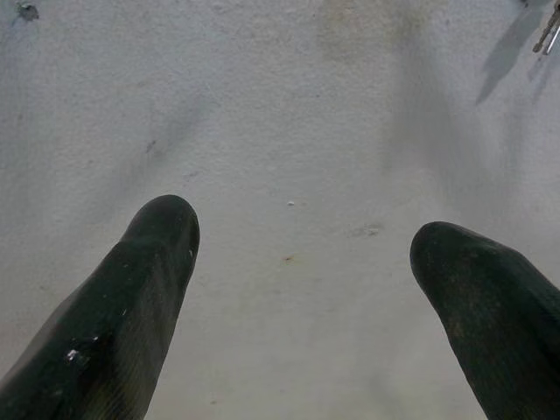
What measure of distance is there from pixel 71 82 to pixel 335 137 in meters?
0.152

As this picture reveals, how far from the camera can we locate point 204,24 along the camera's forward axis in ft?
0.575

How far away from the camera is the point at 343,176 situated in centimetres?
25.4

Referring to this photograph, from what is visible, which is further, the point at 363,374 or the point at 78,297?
the point at 363,374

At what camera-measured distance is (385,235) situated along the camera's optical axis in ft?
1.005

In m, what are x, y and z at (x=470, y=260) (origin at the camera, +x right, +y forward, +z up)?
(0.041, 0.078, -0.011)

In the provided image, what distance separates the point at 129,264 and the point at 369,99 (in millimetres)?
192

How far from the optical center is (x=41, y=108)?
17.9 centimetres

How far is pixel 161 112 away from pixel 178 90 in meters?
0.016

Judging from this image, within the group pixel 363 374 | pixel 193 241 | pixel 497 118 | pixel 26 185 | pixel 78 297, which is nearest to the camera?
pixel 78 297

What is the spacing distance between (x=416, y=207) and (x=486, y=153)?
6.6 cm

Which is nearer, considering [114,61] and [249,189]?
[114,61]

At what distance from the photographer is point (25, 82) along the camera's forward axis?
0.559 ft

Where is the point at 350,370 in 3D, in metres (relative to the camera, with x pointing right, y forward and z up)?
(0.084, 0.448, -0.204)

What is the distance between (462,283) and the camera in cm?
7.9

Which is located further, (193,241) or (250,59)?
(250,59)

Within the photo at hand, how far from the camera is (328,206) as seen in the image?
0.268 meters

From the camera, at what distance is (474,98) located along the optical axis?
241 mm

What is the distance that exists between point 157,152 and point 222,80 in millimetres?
58

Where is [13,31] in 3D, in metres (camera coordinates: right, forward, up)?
(-0.121, 0.158, 0.080)

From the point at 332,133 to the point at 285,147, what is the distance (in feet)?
0.106

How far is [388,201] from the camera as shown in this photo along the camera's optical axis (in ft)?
0.924

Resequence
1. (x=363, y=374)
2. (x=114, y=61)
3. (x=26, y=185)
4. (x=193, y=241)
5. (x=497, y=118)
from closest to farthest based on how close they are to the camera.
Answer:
(x=193, y=241) < (x=114, y=61) < (x=26, y=185) < (x=497, y=118) < (x=363, y=374)
